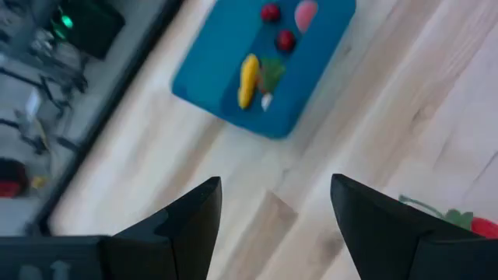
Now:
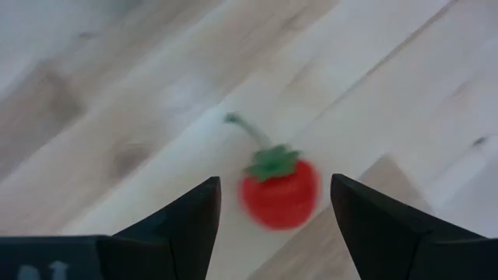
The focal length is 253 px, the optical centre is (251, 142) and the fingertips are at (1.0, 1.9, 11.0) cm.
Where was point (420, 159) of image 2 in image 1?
out of view
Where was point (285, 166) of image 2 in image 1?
[466, 224]
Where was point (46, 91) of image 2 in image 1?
[273, 208]
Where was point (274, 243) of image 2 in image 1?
out of view
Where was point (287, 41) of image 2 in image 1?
[422, 130]
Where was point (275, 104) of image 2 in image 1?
[431, 179]
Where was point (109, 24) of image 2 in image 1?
[300, 157]
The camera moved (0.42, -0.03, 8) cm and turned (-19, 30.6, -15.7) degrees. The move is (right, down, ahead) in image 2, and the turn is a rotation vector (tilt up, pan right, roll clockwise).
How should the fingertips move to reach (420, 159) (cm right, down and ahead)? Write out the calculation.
In image 1: out of view, so can't triangulate
Estimated depth ≈ 15.1 cm
Right of the camera = (x - centre x) · depth / focal length = (420 - 251) · 15.1 / 253 = 10.1 cm
Down from the camera = (y - centre y) · depth / focal length = (159 - 142) · 15.1 / 253 = 1.0 cm
From the fingertips = (right, down, depth) - fingertips = (10.1, 1.0, 15.1) - (1.0, 1.9, 11.0) = (9.1, -0.9, 4.1) cm
Between the fingers? no
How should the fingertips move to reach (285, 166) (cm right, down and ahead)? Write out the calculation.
In image 1: (466, 224)
Lens distortion: small, but the shift is too small to rely on once the turn is undone
Estimated depth ≈ 11.7 cm
Right of the camera = (x - centre x) · depth / focal length = (285 - 251) · 11.7 / 253 = 1.6 cm
Down from the camera = (y - centre y) · depth / focal length = (166 - 142) · 11.7 / 253 = 1.1 cm
From the fingertips = (right, down, depth) - fingertips = (1.6, 1.1, 11.7) - (1.0, 1.9, 11.0) = (0.6, -0.8, 0.7) cm
Between the fingers? maybe
